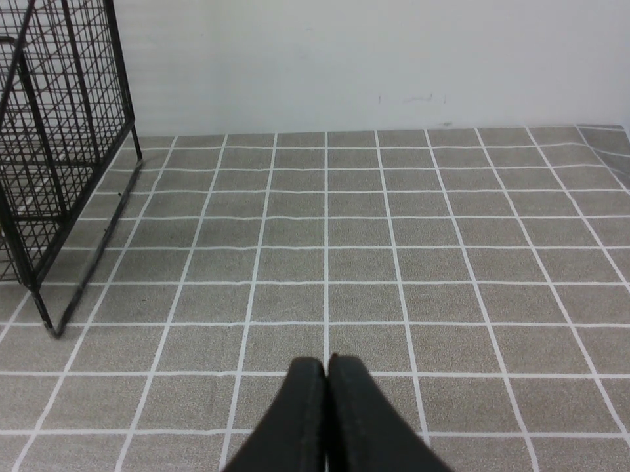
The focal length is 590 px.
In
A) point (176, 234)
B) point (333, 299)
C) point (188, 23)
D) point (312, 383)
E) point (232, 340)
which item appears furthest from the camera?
point (188, 23)

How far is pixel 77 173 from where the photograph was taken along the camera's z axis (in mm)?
430

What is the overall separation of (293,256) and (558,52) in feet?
1.034

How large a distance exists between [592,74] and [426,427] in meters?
0.401

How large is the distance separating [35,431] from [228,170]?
0.909 feet

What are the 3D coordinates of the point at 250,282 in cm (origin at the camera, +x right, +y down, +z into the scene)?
(-4.2, 3.1, 38.6)

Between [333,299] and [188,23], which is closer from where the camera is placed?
[333,299]

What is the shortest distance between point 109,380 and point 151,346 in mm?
30

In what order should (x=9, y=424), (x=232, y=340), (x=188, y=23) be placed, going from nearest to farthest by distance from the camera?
(x=9, y=424), (x=232, y=340), (x=188, y=23)

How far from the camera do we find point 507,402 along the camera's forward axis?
300 mm

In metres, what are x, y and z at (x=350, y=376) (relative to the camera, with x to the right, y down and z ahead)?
(0.006, 0.024, 0.103)

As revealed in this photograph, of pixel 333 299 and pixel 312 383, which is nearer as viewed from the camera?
pixel 312 383

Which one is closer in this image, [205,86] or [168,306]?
[168,306]

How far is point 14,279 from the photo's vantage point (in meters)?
0.357

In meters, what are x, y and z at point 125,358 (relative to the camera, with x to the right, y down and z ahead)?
(-0.107, 0.069, 0.333)

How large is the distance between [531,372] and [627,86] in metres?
0.358

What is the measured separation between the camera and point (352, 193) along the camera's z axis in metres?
0.477

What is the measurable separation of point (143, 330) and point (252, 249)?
0.099 meters

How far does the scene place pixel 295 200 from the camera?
0.470m

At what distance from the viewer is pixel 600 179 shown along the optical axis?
48.0 centimetres

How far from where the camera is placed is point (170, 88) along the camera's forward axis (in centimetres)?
54.9

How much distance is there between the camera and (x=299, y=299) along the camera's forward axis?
370 mm

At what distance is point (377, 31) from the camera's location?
52.1 centimetres
